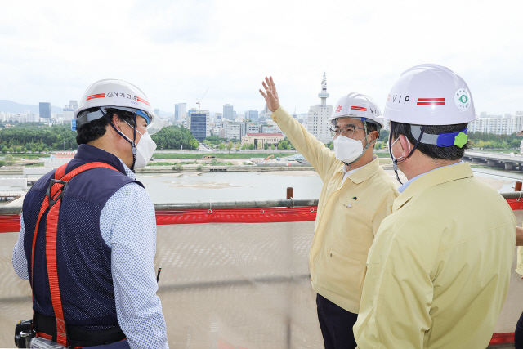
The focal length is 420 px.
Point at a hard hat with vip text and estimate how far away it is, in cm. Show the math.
Pixel: (430, 97)
Edge pixels: (387, 97), (472, 99)
Span in pixels = sqrt((472 - 387)^2 + (99 - 97)^2) = 85 px
Physical span ≈ 23.6 cm
Depth = focal length * physical span / span in pixels = 420 * 23.6 / 85 = 116.6 cm
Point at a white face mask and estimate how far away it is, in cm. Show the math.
Pixel: (143, 149)
Edge pixels: (144, 167), (145, 131)
Span in pixels = sqrt((145 - 144)^2 + (167 - 131)^2) = 36 px
Physical span ≈ 12.7 cm
Depth = focal length * physical span / span in pixels = 420 * 12.7 / 36 = 148.2 cm
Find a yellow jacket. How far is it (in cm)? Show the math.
Pixel: (341, 217)
Edge pixels: (281, 107), (356, 313)
Span in pixels = sqrt((356 - 281)^2 + (313 - 107)^2) = 219 px
Physical span ≈ 90.5 cm
Depth = focal length * physical span / span in pixels = 420 * 90.5 / 219 = 173.6 cm
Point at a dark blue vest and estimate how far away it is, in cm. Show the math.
Pixel: (77, 243)
Edge pixels: (72, 324), (82, 145)
Span in pixels = sqrt((82 - 72)^2 + (324 - 145)^2) = 179 px
Physical span ≈ 49.4 cm
Depth = focal length * physical span / span in pixels = 420 * 49.4 / 179 = 115.9 cm
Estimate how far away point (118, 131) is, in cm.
136.5
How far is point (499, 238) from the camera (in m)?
1.06
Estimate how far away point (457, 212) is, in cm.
103.1
